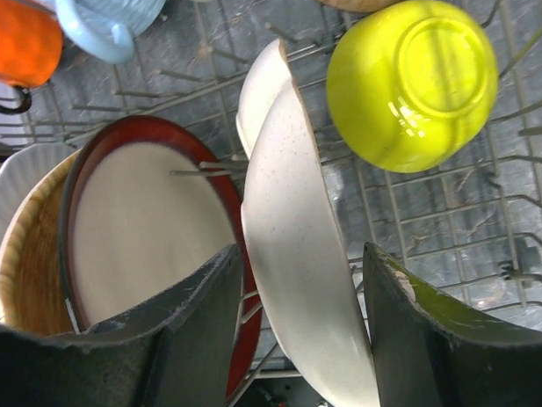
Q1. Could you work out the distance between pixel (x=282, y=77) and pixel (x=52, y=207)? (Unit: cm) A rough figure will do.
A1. 16 centimeters.

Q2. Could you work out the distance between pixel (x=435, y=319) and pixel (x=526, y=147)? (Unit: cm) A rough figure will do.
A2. 28 centimeters.

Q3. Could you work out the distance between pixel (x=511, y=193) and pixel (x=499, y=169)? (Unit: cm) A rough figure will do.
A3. 2 centimeters.

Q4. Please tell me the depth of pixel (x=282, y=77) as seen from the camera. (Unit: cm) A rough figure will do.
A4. 14 centimeters.

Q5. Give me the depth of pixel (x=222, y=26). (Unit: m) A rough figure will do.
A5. 0.38 meters.

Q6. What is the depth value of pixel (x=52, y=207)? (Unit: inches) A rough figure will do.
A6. 9 inches.

